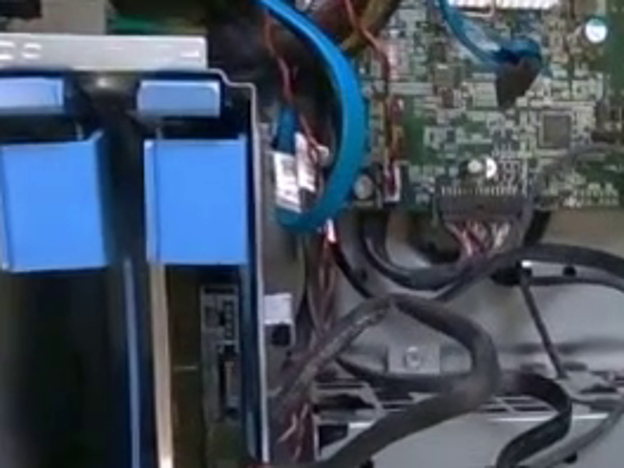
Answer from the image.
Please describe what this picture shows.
The picture shows the interior of an electronic device, apparently a computer, with blue plastic parts in a metal frame on the left, a green circuit board at the upper right, and numerous cables.
What's the depth of the spot at x=384, y=466 in this frame? Round it.
26 centimetres
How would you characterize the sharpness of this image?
Somewhat blurry, with limited fine detail.
Which of the point near x=202, y=341 or the spot at x=143, y=10 is the shorter distance from the camera?
the point near x=202, y=341
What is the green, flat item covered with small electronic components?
A circuit board.
What's the z-distance of the spot at x=365, y=1 from the camera? Round it.
29 centimetres
